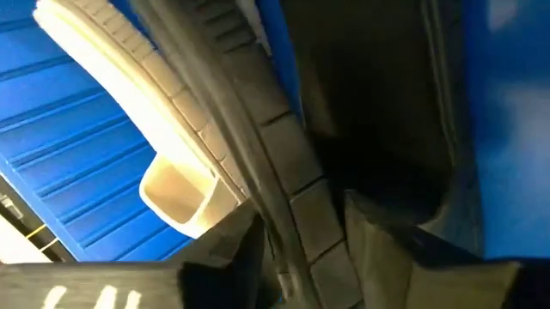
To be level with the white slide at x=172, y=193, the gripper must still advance 10.0 cm.
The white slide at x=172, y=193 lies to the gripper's left.
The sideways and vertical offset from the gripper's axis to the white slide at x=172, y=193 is 9.6 cm left and 5.1 cm down.
